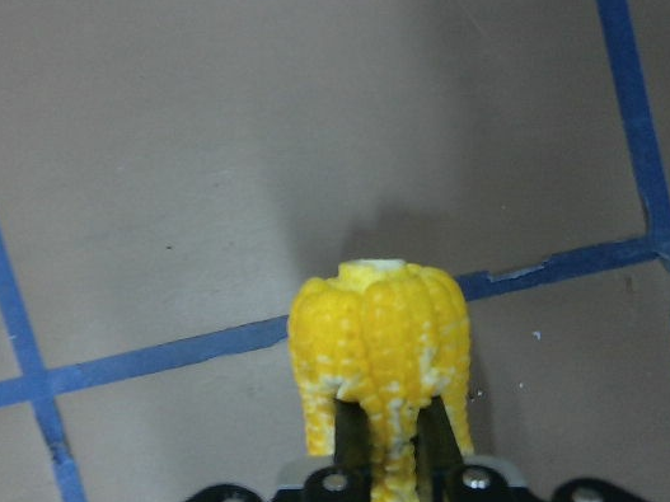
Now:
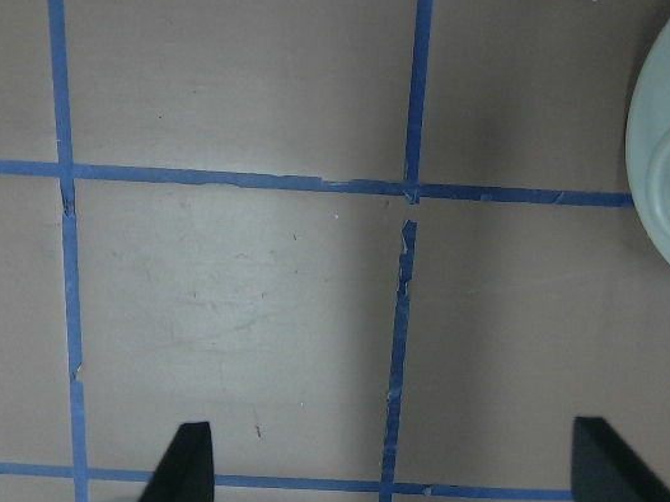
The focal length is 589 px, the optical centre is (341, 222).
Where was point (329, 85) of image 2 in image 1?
[455, 96]
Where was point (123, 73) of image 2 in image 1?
[88, 190]
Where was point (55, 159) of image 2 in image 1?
[15, 372]
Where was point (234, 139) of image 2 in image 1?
[308, 246]
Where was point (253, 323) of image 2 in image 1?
out of view
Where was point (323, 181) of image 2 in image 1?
[492, 275]
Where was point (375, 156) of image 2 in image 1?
[580, 201]
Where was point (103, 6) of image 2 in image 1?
[26, 88]
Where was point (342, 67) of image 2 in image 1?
[469, 56]
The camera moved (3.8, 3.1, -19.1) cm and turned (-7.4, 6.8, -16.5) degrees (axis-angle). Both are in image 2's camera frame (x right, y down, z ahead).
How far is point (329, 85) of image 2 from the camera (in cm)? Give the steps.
Same point in image 1: (455, 96)
Lens distortion: small
Corrected for the turn = (455, 96) rotated by (7.4, -6.8, 16.5) degrees = (429, 47)
Shift in x = 429 - 329 = 100 px
Pixels from centre = 429 - 341 = 88 px
Depth = (focal length * move right - pixels from centre * move ahead) / shift = (589 * 3.8 - 88 * (-19.1)) / 100 = (2238.2 - (-1680.8)) / 100 = 3919 / 100 = 39.2 cm
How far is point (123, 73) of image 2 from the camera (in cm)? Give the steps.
Same point in image 1: (88, 190)
Lens distortion: small
Corrected for the turn = (88, 190) rotated by (7.4, -6.8, 16.5) degrees = (27, 22)
Shift in x = 27 - 123 = -96 px
Pixels from centre = 27 - 341 = -314 px
Depth = (focal length * move right - pixels from centre * move ahead) / shift = (589 * 3.8 - (-314) * (-19.1)) / (-96) = (2238.2 - 5997.4) / (-96) = -3759.2 / (-96) = 39.2 cm
